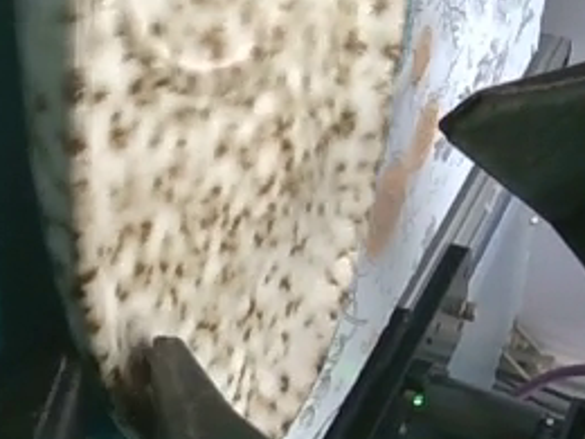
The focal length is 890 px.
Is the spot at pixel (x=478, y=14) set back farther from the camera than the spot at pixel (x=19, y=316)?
yes
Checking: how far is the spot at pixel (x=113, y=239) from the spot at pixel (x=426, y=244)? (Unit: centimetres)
29.6
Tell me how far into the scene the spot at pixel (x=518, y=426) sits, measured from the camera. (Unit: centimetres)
39.3
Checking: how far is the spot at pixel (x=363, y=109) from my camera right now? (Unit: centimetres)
20.1
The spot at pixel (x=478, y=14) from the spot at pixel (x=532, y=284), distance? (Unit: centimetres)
36.4
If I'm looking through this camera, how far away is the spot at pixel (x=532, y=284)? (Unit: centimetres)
71.3
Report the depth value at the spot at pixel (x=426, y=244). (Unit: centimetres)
41.2
